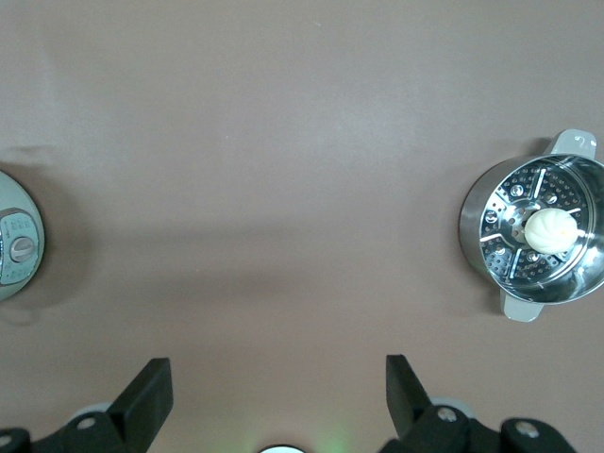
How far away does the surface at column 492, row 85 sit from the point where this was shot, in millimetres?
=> About 593 mm
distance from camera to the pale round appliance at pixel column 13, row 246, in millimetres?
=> About 553 mm
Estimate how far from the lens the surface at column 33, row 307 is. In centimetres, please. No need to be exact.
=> About 67 cm
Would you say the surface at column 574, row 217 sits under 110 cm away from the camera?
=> Yes
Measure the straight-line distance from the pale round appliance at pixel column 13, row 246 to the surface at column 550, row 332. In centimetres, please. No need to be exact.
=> About 92 cm
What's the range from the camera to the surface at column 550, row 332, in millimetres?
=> About 660 mm
